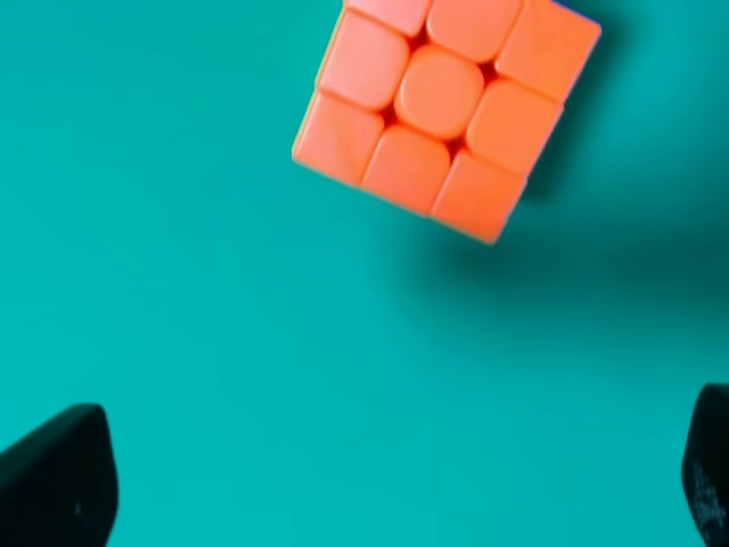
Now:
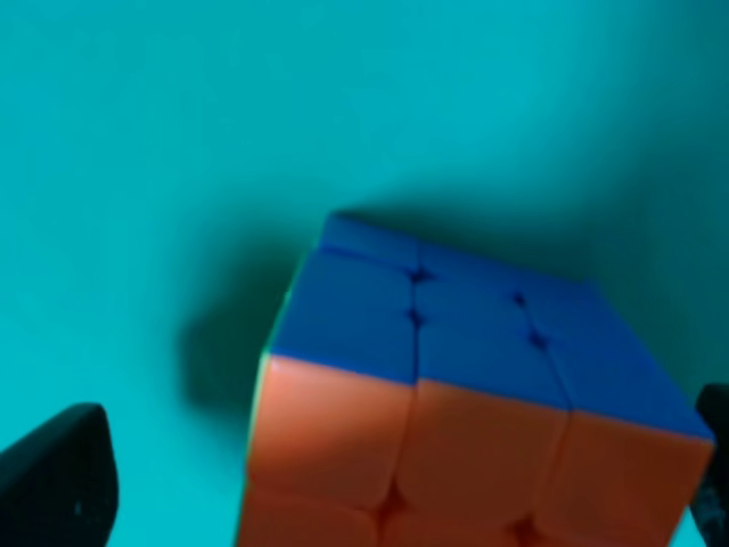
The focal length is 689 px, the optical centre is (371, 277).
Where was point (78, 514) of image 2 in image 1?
on the gripper
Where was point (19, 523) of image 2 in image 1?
on the gripper
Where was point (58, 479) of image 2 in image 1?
on the gripper
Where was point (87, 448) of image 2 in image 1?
on the gripper
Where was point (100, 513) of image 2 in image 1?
on the gripper
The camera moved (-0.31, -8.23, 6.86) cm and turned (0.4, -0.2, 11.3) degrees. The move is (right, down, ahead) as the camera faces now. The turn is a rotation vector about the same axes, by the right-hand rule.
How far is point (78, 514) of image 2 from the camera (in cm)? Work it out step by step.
Same point in image 1: it moves with the camera, so can't triangulate
Depth by eye ≈ 9.0 cm
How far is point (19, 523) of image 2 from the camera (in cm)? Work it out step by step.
Same point in image 1: it moves with the camera, so can't triangulate
Depth by eye ≈ 8.3 cm
